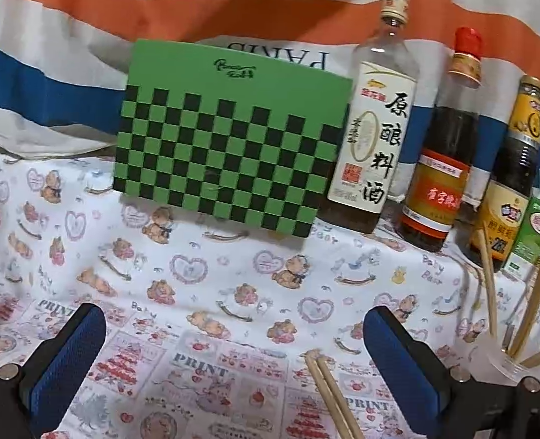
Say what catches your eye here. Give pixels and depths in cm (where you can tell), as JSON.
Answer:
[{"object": "cup", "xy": [498, 364]}, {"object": "carton", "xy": [538, 234]}, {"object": "green box", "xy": [234, 134], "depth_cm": 22.2}]

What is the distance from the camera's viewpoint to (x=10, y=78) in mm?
220

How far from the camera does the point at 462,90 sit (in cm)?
26.4

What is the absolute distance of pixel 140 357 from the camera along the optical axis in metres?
0.25

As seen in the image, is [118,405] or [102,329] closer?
[102,329]

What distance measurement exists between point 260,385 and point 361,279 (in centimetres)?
14.0

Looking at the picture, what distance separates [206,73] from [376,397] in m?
0.35

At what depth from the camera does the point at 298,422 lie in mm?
228

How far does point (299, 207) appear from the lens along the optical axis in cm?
24.3

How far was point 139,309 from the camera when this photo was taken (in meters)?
0.30

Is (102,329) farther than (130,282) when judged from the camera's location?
No

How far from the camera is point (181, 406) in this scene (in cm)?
21.2

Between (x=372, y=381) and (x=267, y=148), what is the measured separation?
0.28m

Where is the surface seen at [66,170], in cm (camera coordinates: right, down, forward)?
(-20.6, -5.1, 25.9)

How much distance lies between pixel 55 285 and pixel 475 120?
1.670ft

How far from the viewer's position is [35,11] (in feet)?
0.64

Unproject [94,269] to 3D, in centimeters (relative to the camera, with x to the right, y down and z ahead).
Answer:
(-18.6, 5.5, 28.5)

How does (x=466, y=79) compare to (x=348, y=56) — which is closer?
(x=466, y=79)
